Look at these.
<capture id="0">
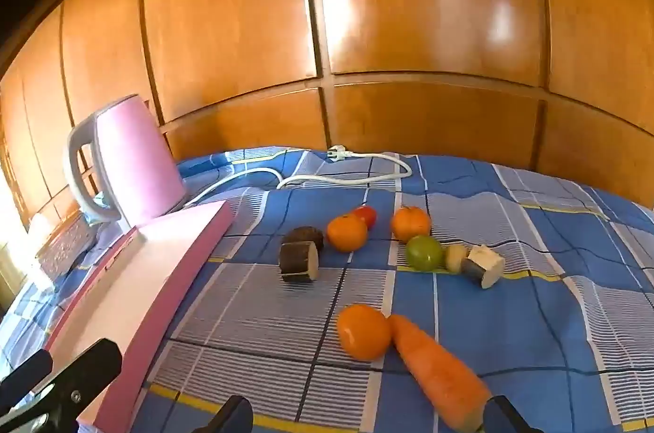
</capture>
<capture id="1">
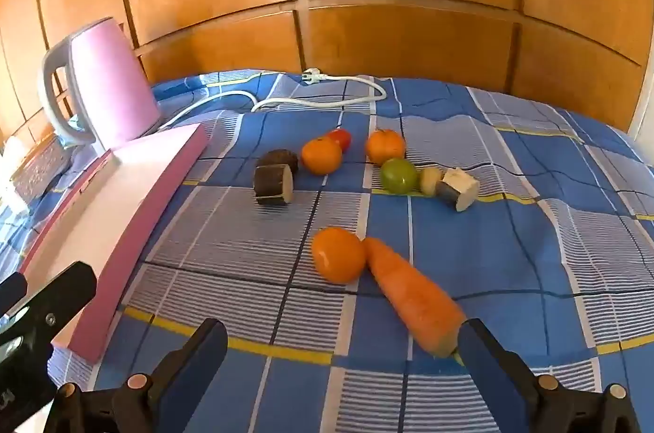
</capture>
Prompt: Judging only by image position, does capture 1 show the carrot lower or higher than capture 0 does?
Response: Higher.

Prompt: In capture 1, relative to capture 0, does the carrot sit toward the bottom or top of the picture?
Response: Top.

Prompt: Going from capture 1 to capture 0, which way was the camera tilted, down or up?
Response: Up.

